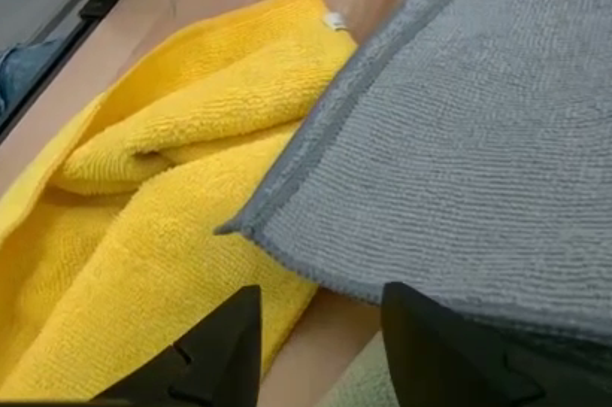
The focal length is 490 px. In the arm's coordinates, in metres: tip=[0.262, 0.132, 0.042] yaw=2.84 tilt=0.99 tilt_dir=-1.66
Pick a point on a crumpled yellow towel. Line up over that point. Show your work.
Crumpled yellow towel: pixel (130, 233)
Where the gripper would land: (347, 351)
Offset right in the picture ≈ -0.070 m
Offset up in the picture ≈ 0.044 m
Picture right, in the arm's axes = (cos(yaw), sin(yaw)) = (cos(2.84), sin(2.84)) = (-0.955, 0.297)
Picture up, in the arm's axes = (-sin(yaw), cos(yaw)) = (-0.297, -0.955)
Move = offset right * picture right + offset up * picture up = -0.070 * (-0.955, 0.297) + 0.044 * (-0.297, -0.955) = (0.054, -0.063) m
Target = tip + move = (0.262, 0.132) + (0.054, -0.063) = (0.316, 0.069) m
Distance to move = sqrt(0.054^2 + (-0.063)^2) = 0.083 m
Lined up before the move (within 0.02 m)? 0.083 >= 0.02, so no
